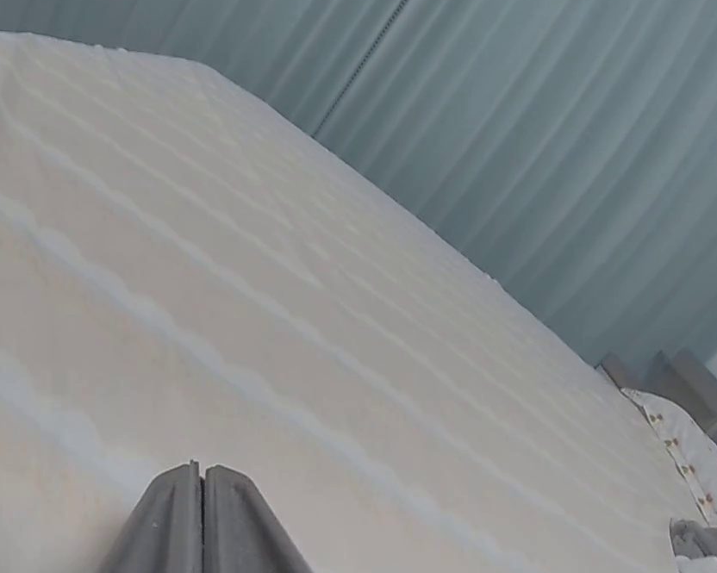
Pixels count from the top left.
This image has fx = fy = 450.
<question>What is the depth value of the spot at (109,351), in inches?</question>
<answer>6.3 inches</answer>
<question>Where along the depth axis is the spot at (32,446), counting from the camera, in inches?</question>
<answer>4.3 inches</answer>
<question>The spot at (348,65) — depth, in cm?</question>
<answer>125.7 centimetres</answer>
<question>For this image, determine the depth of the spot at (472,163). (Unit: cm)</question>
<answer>136.8 centimetres</answer>
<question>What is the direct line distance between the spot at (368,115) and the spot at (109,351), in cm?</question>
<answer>127.7 centimetres</answer>
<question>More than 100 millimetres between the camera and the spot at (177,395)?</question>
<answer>yes</answer>
